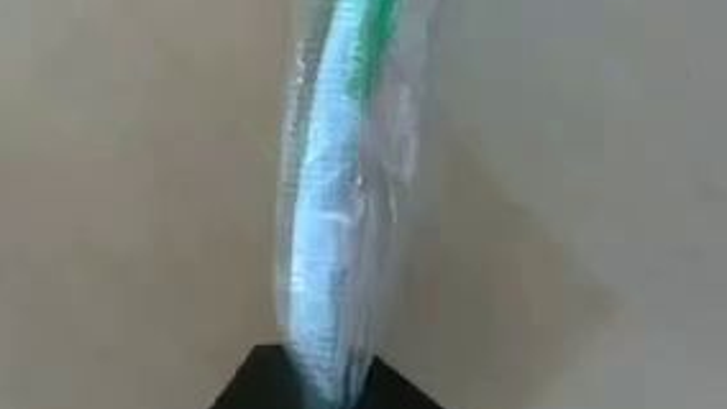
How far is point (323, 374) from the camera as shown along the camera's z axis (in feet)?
0.316

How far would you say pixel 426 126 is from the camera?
0.403 feet

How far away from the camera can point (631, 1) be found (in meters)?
0.133

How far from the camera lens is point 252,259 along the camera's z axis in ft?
0.379

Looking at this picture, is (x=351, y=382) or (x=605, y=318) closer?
(x=351, y=382)

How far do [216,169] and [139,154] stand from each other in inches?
0.42

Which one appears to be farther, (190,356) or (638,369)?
(638,369)

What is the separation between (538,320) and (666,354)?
0.077 ft

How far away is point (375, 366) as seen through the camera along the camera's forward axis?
0.101m

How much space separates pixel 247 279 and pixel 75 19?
4.2 cm

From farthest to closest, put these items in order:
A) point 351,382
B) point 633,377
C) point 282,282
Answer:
1. point 633,377
2. point 282,282
3. point 351,382

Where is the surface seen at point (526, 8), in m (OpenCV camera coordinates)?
(0.023, -0.028, 0.128)

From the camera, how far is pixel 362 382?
9.4 cm

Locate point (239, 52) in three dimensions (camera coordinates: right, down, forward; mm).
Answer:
(-17, -21, 114)

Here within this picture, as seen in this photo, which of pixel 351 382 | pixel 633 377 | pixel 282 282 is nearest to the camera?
pixel 351 382

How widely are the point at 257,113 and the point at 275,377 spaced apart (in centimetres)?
3.9

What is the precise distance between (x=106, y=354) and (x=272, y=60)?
4.7 centimetres

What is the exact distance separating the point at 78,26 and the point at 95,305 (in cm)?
3.7

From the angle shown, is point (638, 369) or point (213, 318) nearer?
point (213, 318)

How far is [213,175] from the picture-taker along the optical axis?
4.46 inches

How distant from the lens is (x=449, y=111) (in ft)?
0.407

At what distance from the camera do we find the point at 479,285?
0.417 ft

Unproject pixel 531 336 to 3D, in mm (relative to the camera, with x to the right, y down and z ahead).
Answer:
(25, 20, 130)
